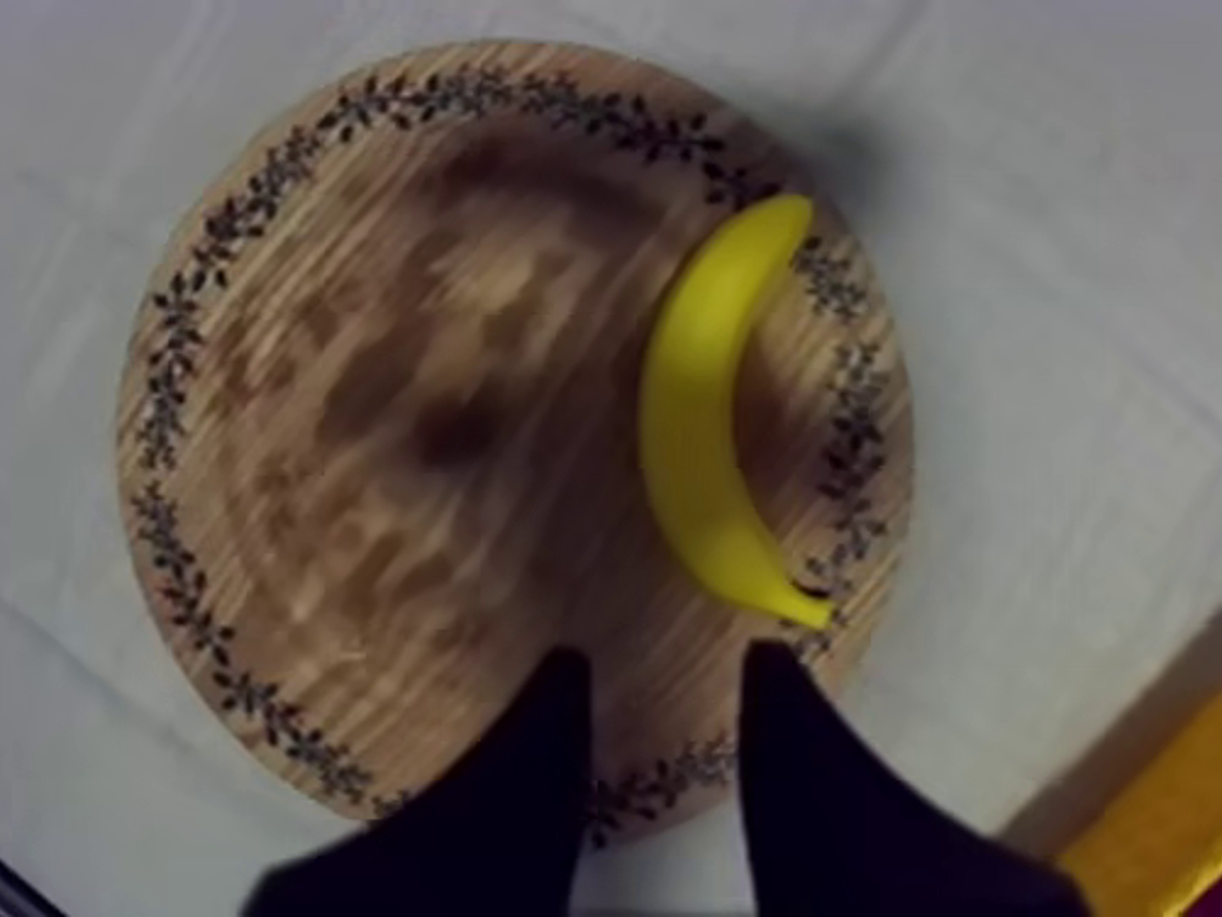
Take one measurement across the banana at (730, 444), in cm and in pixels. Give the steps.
Physical size ≈ 12.4 cm
Edges: (720, 228), (738, 603)
Apparent size = √((738 − 720)² + (603 − 228)²) = 375 px
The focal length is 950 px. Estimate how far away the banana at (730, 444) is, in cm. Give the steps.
Depth = focal length × physical size ÷ apparent size = 950 × 12.4 ÷ 375 = 31.4 cm
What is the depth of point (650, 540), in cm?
33.9
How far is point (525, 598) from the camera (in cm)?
34.0
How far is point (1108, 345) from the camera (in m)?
0.344
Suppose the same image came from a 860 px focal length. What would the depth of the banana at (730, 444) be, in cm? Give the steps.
Depth = focal length × physical size ÷ apparent size = 860 × 12.4 ÷ 375 = 28.4 cm
